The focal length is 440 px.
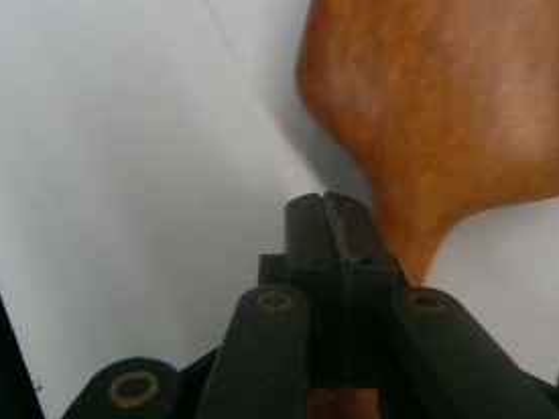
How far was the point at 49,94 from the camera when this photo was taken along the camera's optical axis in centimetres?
15.8

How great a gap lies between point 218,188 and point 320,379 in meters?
0.08

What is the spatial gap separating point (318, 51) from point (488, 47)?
0.129ft

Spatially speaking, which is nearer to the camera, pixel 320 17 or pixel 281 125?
pixel 320 17

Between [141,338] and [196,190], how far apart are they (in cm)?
5.1

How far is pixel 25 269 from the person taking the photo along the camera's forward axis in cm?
15.1

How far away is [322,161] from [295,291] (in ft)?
0.24

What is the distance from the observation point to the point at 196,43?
153 millimetres

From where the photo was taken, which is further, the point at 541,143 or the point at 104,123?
the point at 104,123

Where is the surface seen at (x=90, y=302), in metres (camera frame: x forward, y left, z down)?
(0.146, 0.063, 0.031)

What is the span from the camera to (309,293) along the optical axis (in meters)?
0.08

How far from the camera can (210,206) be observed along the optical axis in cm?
14.5

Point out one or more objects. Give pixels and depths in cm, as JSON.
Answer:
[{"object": "brush", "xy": [480, 78], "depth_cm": 9.8}]

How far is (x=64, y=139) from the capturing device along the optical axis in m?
0.15

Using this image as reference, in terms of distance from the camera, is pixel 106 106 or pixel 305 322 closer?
pixel 305 322

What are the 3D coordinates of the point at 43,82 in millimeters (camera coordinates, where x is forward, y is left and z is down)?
(159, 85, -46)

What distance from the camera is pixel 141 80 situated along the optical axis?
15.4 centimetres

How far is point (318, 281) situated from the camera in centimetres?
7.8
